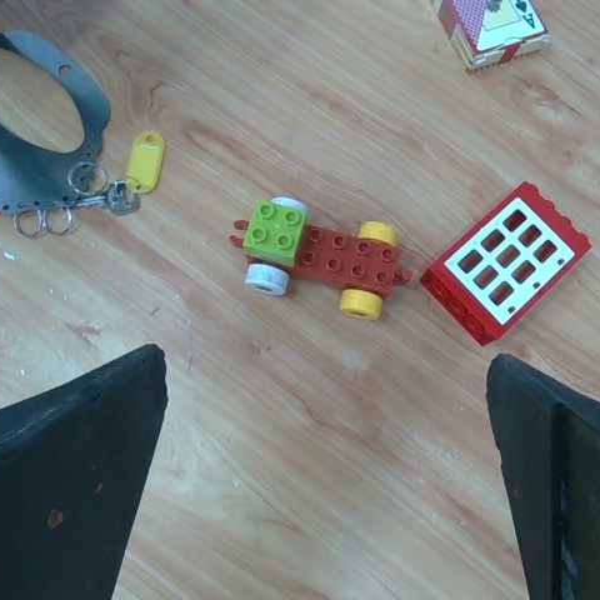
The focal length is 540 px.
Suppose a robot drags the yellow tag at (148, 144) a little to the right. Relative to the image, is that toward the centre or away from the centre? -> Toward the centre
Swinging the camera to the right, is the white grid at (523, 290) lost from view later or earlier than the middle of the current shot? -> Later
Would you be wrong to say the white grid is in neither the centre nor the left of the picture? -> No
If a hook dragged the yellow tag at (148, 144) horizontally until it lined up with the picture's centre, would it move left or right? -> Right
